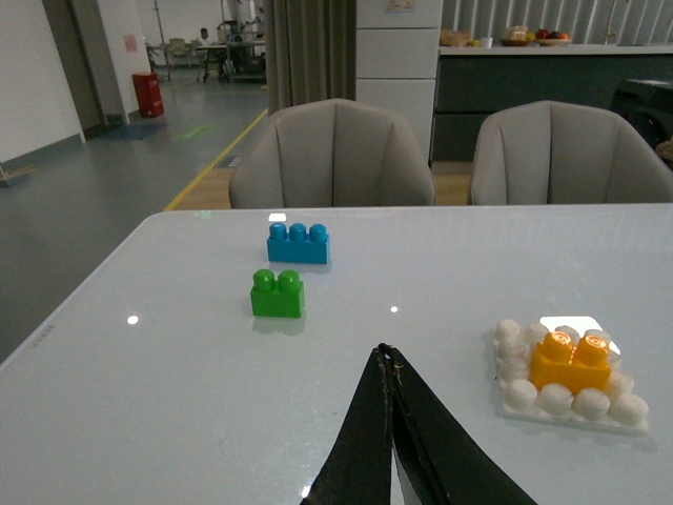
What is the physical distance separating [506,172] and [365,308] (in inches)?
26.35

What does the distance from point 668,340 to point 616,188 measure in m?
0.643

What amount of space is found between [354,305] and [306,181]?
1.896 ft

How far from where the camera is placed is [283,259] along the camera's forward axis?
0.676 meters

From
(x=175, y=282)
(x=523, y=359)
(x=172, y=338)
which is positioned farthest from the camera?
(x=175, y=282)

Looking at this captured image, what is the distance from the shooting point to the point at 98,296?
2.006 feet

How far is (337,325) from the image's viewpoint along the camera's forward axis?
1.769ft

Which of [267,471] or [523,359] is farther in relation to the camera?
[523,359]

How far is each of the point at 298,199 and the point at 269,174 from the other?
0.104 metres

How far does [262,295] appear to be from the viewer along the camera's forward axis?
534 millimetres

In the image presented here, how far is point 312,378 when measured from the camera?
0.457 meters

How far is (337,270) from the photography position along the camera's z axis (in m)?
0.659

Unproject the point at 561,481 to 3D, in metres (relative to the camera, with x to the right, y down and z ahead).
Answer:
(0.187, 0.185, 0.347)

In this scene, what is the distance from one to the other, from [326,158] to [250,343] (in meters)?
0.668

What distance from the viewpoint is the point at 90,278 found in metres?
0.657

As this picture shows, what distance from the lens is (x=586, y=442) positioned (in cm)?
37.7

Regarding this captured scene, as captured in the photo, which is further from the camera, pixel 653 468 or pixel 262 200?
pixel 262 200

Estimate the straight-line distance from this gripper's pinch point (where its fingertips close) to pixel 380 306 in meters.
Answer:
0.477

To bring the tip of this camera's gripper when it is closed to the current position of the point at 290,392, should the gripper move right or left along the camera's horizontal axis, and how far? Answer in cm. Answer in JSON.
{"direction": "left", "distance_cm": 5.6}

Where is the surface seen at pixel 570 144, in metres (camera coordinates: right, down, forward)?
(0.581, -0.284, 1.034)

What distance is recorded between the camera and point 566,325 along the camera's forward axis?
485 millimetres

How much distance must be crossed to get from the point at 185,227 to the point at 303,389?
0.492 m

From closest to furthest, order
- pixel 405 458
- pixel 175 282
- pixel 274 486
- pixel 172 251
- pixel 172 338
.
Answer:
pixel 405 458
pixel 274 486
pixel 172 338
pixel 175 282
pixel 172 251

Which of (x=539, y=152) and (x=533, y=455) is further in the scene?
(x=539, y=152)

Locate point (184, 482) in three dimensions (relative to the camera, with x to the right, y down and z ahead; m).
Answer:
(-0.129, 0.190, 0.355)

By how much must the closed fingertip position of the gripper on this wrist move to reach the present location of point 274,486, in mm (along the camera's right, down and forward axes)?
(-60, 169, 247)

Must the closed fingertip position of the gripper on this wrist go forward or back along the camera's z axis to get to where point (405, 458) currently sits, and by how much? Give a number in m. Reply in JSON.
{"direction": "back", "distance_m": 0.025}
